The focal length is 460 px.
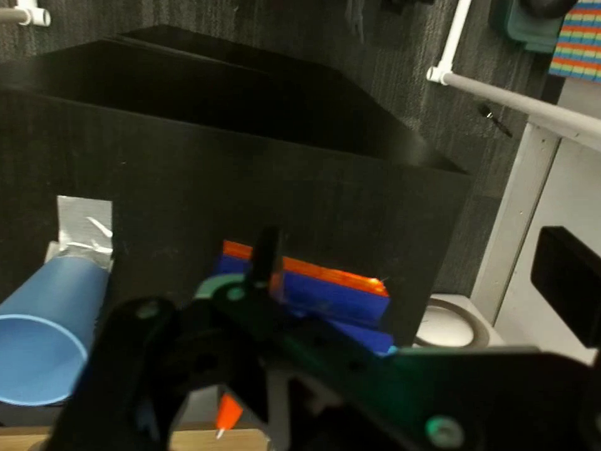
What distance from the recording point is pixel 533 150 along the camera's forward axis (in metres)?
1.333

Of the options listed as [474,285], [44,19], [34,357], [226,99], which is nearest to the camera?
[34,357]

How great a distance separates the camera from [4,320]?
0.393 meters

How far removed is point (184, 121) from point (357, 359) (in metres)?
0.386

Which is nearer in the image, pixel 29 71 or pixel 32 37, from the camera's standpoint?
pixel 29 71

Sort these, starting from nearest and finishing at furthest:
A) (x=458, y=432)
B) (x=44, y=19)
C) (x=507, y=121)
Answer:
1. (x=458, y=432)
2. (x=44, y=19)
3. (x=507, y=121)

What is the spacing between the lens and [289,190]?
46.6 centimetres

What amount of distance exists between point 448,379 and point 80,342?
0.341m

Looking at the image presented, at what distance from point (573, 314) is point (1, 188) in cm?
47.9

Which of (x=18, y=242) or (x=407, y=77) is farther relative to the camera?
(x=407, y=77)

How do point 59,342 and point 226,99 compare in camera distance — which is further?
point 226,99

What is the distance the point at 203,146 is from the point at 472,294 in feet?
4.530

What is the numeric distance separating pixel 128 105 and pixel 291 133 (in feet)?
0.509

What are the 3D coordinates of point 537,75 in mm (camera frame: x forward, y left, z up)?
(1279, -691, 438)

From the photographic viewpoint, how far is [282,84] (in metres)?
0.733

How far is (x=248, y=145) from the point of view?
0.443 metres

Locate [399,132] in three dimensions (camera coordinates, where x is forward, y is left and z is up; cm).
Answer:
(59.6, -13.1, 12.3)

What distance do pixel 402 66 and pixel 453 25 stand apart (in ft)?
0.548

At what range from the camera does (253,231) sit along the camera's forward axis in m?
0.483

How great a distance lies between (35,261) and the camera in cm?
47.9

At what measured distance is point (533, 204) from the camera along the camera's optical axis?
136.6 centimetres

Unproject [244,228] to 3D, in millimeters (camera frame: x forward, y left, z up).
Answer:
(480, 57, -3)

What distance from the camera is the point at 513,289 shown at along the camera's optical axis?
1.459 meters
